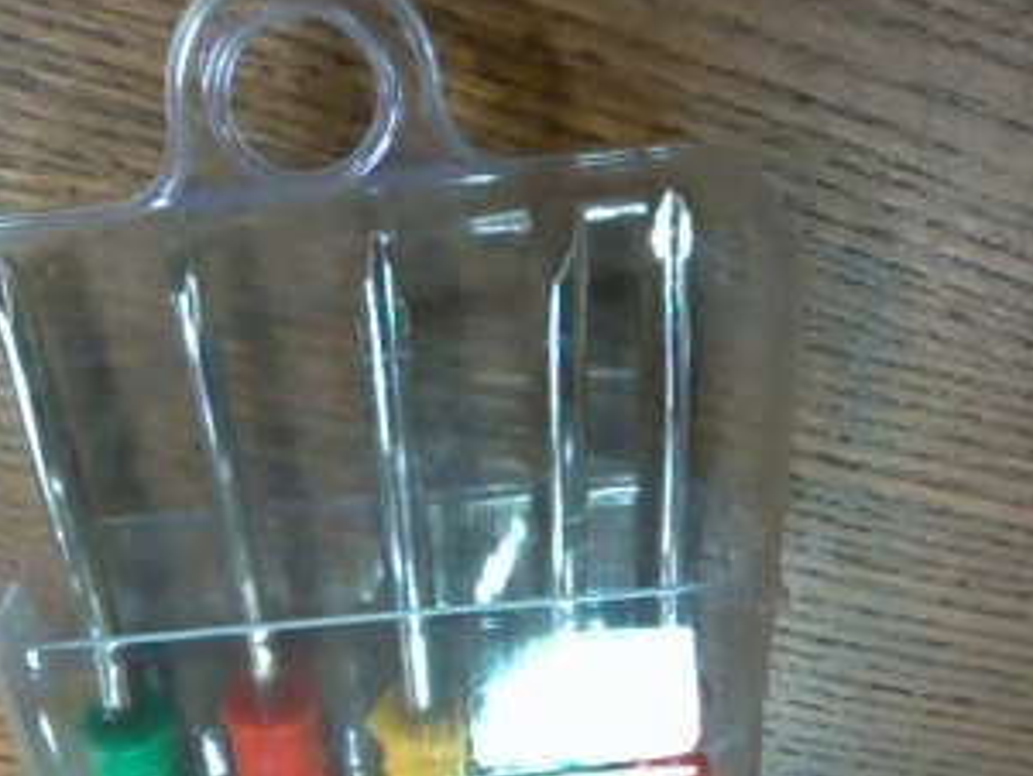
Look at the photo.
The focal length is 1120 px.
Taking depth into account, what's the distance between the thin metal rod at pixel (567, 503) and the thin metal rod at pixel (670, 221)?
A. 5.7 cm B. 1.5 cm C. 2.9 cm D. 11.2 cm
C
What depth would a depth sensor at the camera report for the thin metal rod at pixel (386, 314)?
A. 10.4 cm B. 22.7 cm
A
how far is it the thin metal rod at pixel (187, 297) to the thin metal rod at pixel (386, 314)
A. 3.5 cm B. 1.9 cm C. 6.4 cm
B
